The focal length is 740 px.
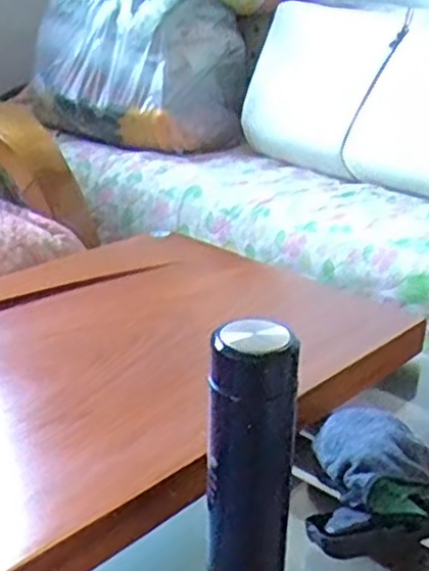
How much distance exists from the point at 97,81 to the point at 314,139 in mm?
515

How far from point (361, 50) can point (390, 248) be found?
19.00 inches

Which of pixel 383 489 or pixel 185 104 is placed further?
pixel 185 104

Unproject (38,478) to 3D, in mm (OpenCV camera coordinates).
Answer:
(-155, 171, 657)

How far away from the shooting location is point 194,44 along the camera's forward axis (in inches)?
67.30

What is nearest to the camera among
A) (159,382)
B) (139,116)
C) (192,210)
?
(159,382)

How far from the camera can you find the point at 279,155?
1718 mm

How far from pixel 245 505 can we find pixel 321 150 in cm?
120.6

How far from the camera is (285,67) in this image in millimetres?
1624

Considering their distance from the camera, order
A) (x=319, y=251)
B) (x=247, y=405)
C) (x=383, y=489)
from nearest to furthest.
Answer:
(x=247, y=405), (x=383, y=489), (x=319, y=251)

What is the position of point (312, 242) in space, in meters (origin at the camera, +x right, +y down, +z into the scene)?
(0.177, -0.078, 1.334)

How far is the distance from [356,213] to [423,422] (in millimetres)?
580

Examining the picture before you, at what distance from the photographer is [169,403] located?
705 mm

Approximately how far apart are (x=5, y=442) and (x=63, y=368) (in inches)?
4.71

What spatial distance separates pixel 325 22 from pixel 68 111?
63.7cm

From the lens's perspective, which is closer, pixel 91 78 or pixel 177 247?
pixel 177 247

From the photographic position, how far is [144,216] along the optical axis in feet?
5.234

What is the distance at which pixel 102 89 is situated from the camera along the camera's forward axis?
1.709 metres

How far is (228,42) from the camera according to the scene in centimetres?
178.5

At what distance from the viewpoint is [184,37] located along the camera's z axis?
5.526 feet

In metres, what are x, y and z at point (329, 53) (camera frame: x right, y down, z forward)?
(0.238, -0.479, 1.527)

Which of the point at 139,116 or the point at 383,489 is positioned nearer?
the point at 383,489

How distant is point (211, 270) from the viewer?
997mm
